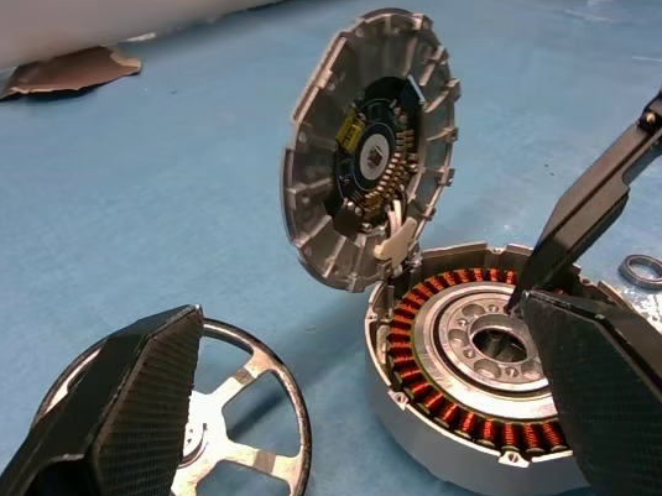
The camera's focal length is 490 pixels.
Which is farther from the spot the photo was taken from, the point at <188, 351> or the rotor at <206, 423>?
the rotor at <206, 423>

Report the depth value at the point at <473, 277>. A rough figure will do.
196 millimeters

Compute the depth of the point at <588, 99> in camera coordinates. A rough figure will do.
375 millimeters

How much further from the camera does the point at <36, 108> appear to be than the point at <245, 202>? A rough figure will do.
91 millimeters

Is the point at <293, 474> farther from the camera than the point at <347, 431>? Reply YES or NO.
NO

